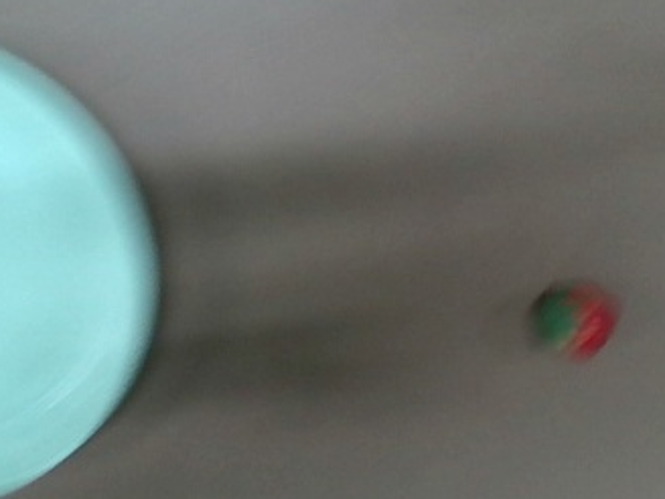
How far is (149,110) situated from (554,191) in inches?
7.05

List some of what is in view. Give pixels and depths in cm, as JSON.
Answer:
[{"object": "lone strawberry", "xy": [574, 323], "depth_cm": 36.3}]

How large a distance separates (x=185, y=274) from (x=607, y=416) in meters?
0.21

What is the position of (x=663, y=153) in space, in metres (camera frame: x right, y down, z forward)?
(0.145, -0.042, 0.353)

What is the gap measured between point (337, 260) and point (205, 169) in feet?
0.23

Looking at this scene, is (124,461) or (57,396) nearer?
(57,396)

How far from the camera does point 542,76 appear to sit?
338 mm

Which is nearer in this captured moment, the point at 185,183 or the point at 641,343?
the point at 185,183

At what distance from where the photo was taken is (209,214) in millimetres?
336

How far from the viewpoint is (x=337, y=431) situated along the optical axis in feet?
1.21

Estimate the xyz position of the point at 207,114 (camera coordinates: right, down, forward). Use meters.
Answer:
(-0.052, -0.056, 0.326)

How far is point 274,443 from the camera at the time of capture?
0.37 m

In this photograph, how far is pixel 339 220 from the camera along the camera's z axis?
34.4cm

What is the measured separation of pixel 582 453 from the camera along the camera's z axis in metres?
0.39

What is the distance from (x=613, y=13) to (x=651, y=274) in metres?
0.12

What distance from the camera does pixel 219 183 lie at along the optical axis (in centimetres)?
33.4

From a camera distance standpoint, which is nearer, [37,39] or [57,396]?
[37,39]

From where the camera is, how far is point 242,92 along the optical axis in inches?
12.82
